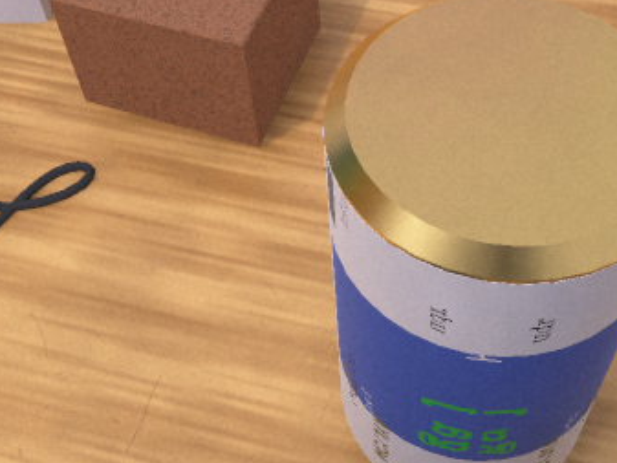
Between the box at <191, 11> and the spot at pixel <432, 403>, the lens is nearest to the spot at pixel <432, 403>.
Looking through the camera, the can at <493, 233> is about 0.154 m away.
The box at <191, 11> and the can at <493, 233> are 0.164 m apart.
